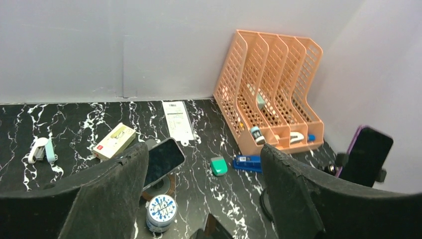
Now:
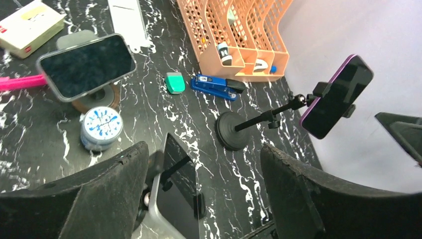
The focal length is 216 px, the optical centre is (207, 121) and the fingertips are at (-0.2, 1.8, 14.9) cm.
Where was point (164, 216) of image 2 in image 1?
out of view
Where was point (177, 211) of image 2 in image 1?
out of view
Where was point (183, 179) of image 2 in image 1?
out of view
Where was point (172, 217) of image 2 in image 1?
out of view
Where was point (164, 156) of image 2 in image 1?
[206, 234]
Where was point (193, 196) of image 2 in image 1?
out of view
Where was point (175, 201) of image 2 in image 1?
out of view
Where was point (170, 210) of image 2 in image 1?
out of view
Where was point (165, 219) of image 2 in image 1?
out of view
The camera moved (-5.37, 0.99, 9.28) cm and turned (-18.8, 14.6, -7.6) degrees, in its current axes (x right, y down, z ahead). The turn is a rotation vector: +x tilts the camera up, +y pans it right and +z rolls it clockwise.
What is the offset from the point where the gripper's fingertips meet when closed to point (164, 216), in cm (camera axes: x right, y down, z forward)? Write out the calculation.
Match in image 1: out of view, so can't triangulate
Depth by eye ≈ 18.0 cm
Right of the camera = (x − centre x) × depth ÷ focal length = (164 − 207) × 18.0 ÷ 216 = -3.6 cm
Down from the camera = (y − centre y) × depth ÷ focal length = (216 − 121) × 18.0 ÷ 216 = 7.9 cm
From the fingertips = (right, down, depth) − fingertips = (-3.6, 7.9, 18.0) − (-0.2, 1.8, 14.9) = (-3.4, 6.1, 3.1) cm
Between the fingers? no
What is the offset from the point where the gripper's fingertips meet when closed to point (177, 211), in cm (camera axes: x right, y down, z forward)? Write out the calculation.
Match in image 1: out of view, so can't triangulate
Depth by eye ≈ 20.2 cm
Right of the camera = (x − centre x) × depth ÷ focal length = (177 − 207) × 20.2 ÷ 216 = -2.8 cm
Down from the camera = (y − centre y) × depth ÷ focal length = (211 − 121) × 20.2 ÷ 216 = 8.4 cm
From the fingertips = (right, down, depth) − fingertips = (-2.8, 8.4, 20.2) − (-0.2, 1.8, 14.9) = (-2.6, 6.6, 5.3) cm
Between the fingers? no
